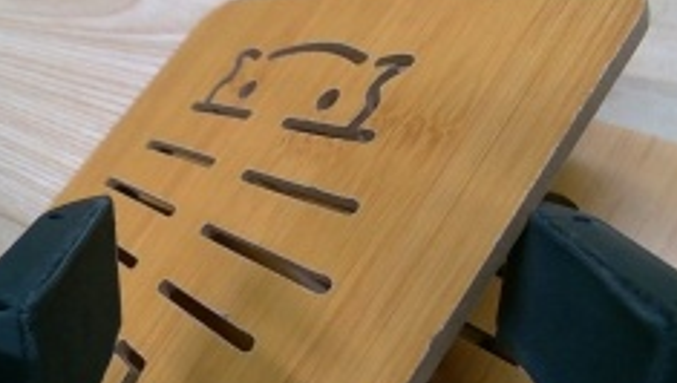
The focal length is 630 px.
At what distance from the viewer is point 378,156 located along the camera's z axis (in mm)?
108

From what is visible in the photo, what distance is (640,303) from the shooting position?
2.84 inches

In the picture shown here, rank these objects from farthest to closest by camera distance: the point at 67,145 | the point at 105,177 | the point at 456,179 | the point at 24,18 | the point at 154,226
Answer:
1. the point at 24,18
2. the point at 67,145
3. the point at 105,177
4. the point at 154,226
5. the point at 456,179

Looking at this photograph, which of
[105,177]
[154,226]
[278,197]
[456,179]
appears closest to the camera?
[456,179]

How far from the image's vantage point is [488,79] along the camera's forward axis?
0.104m

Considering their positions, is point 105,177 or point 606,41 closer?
point 606,41

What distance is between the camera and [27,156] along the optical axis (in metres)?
0.206

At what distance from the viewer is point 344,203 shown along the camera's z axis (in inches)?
4.29

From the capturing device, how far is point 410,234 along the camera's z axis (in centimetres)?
9.4

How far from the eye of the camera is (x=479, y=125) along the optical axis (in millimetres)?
99

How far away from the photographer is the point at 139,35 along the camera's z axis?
0.224m

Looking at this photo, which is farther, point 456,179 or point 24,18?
point 24,18

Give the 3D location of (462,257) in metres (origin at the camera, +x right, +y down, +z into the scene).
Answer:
(0.016, 0.009, 0.087)

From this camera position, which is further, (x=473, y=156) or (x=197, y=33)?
(x=197, y=33)

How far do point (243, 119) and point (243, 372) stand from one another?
77mm

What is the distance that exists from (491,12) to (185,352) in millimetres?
80

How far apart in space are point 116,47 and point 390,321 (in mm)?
178

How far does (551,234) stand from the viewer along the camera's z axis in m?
0.086

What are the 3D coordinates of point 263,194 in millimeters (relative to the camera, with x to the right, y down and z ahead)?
(-15, 1, 126)

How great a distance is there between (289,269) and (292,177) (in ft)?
0.085

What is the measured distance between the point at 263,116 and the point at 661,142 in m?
0.087

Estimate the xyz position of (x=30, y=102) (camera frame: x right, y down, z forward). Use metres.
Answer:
(-0.115, -0.033, 0.222)

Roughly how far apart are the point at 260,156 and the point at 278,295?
45mm
